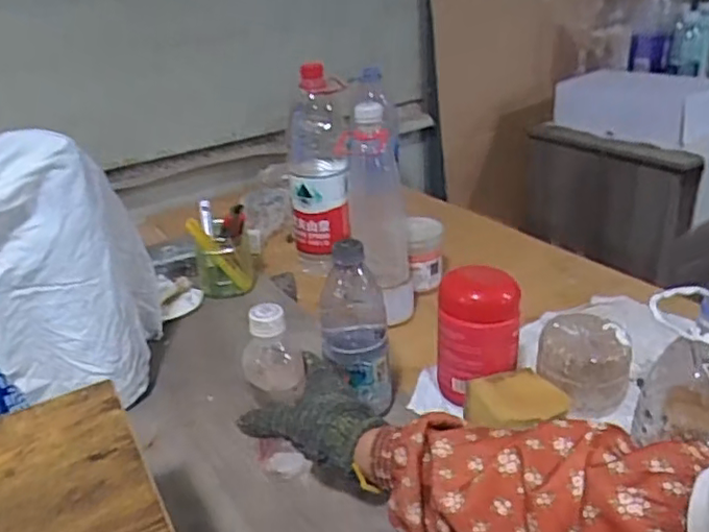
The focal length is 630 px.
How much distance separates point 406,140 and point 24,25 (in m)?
0.825

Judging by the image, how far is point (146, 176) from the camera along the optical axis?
4.096 ft

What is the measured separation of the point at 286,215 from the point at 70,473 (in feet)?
2.705

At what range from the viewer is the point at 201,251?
0.928 m

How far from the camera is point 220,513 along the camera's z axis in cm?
56.6

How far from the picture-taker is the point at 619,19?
162.4cm

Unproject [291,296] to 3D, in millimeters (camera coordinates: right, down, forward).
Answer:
(-95, 46, 942)

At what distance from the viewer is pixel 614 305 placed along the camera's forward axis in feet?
2.810

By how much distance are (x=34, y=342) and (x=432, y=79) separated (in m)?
1.065

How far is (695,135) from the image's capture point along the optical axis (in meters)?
1.330

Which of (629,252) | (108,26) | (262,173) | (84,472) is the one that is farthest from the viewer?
(629,252)

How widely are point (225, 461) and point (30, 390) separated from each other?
0.718 ft

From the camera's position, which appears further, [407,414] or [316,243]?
[316,243]

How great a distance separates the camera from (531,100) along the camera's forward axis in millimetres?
1595

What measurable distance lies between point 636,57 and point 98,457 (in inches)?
56.53

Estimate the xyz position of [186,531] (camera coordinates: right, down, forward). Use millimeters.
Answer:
(-146, 230, 541)

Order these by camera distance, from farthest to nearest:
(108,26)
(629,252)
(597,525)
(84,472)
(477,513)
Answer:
(629,252) → (108,26) → (477,513) → (84,472) → (597,525)

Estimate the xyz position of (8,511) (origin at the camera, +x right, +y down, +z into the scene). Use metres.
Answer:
(-0.199, 0.142, 0.353)

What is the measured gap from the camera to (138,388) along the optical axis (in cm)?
70.2

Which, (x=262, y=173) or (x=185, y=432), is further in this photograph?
(x=262, y=173)

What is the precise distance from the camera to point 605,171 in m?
1.604

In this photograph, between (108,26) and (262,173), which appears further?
(262,173)

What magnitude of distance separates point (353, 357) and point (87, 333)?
0.278 metres
